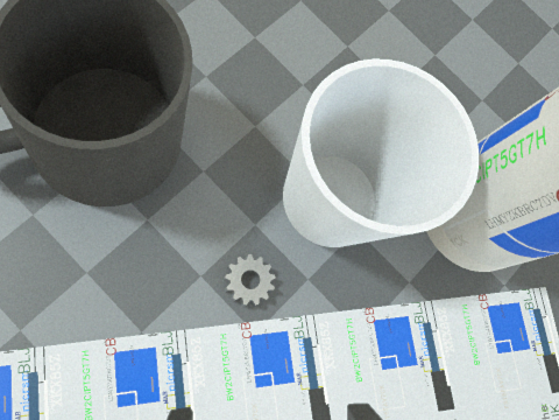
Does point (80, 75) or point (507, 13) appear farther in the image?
point (507, 13)

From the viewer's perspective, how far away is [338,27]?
321mm

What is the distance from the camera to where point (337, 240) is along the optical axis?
0.840 feet

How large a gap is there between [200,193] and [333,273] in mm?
77

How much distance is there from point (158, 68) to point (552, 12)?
0.825 ft

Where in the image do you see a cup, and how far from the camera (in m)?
(379,155), 0.279 m

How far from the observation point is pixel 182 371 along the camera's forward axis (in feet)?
0.827

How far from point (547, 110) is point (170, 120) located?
0.139 metres

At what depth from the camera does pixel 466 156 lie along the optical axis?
9.00 inches

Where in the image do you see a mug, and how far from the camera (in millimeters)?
(77,96), 271 millimeters

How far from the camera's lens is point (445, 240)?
0.287m

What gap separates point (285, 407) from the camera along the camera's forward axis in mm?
258

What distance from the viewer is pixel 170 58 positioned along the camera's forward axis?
24.0 centimetres

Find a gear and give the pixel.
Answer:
(259, 274)

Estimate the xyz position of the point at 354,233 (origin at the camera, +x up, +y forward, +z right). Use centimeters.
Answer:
(-1.0, 22.8, 3.0)

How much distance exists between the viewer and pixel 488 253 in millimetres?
270

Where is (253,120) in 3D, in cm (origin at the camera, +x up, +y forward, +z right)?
(4.7, 29.3, -1.4)

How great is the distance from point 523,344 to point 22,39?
27.5 centimetres
